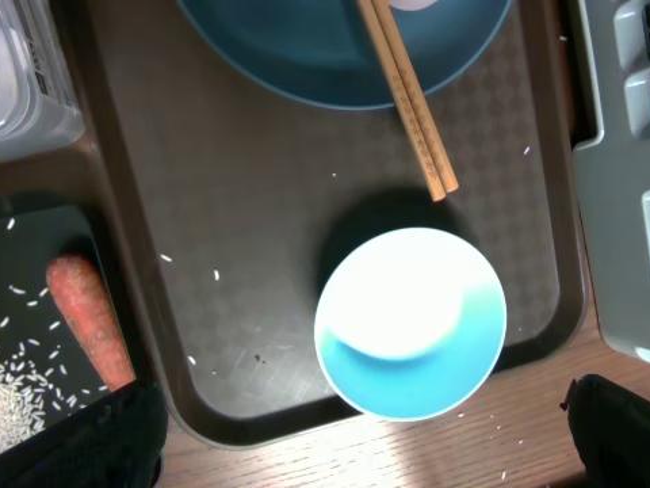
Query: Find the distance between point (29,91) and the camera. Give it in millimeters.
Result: About 196mm.
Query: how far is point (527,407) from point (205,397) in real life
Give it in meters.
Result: About 0.242m.
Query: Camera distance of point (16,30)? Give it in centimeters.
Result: About 20.1cm.
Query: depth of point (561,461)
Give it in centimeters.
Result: About 34.1cm.
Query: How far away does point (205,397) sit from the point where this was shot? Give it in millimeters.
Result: About 301mm.
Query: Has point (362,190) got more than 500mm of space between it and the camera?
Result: No.
